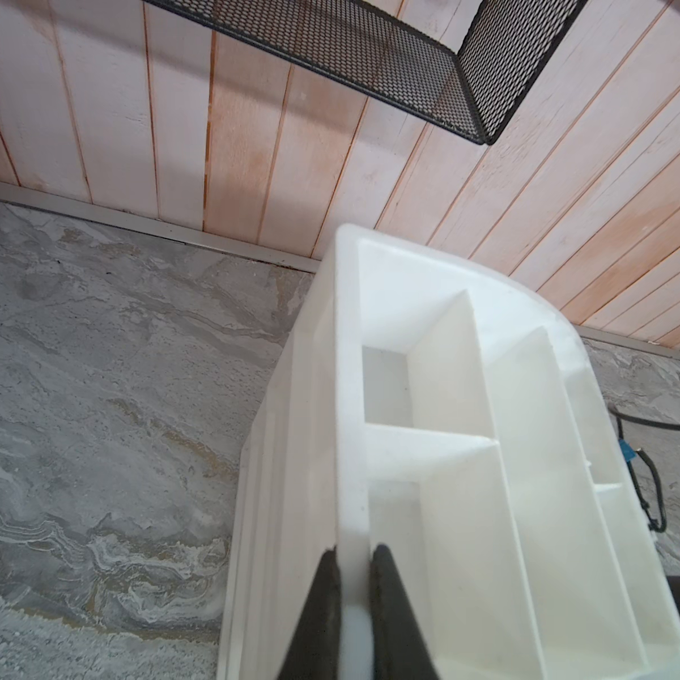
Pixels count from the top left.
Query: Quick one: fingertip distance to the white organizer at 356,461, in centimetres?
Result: Approx. 2 centimetres
